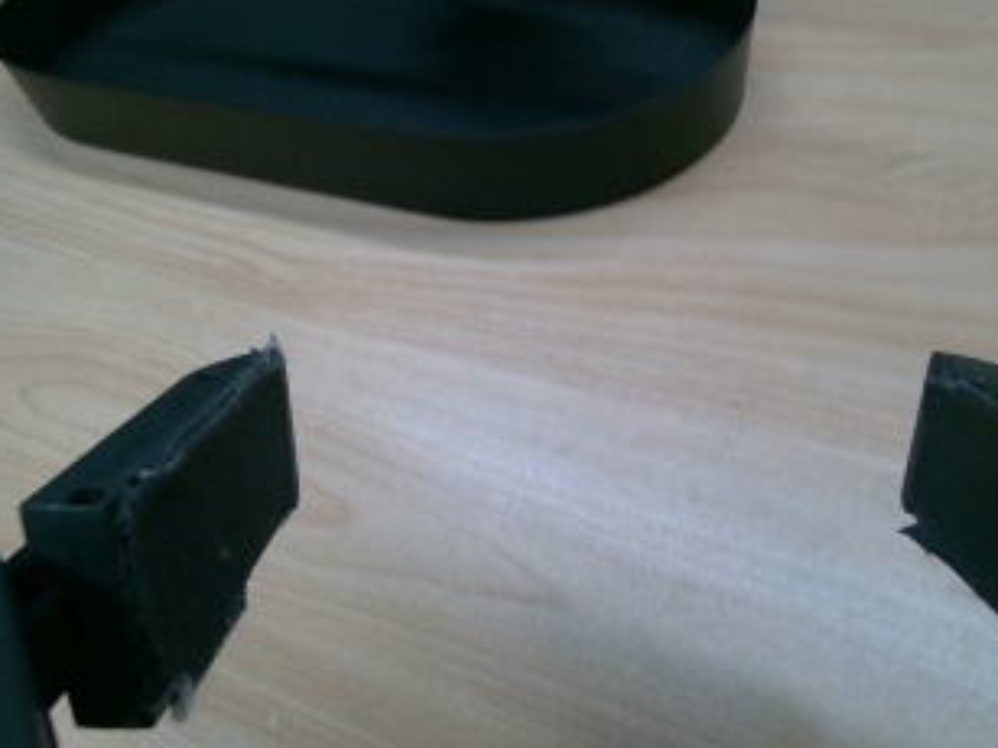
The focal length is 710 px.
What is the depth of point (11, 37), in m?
0.275
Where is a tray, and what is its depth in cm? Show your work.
Position in the image: (502, 92)
Edge pixels: (27, 94), (739, 94)
Apparent size = 739 − 27 = 712 px
Physical size ≈ 24.6 cm
Distance = focal length × physical size ÷ apparent size = 710 × 24.6 ÷ 712 = 24.5 cm
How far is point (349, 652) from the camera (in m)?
0.134
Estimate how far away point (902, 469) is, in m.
0.146
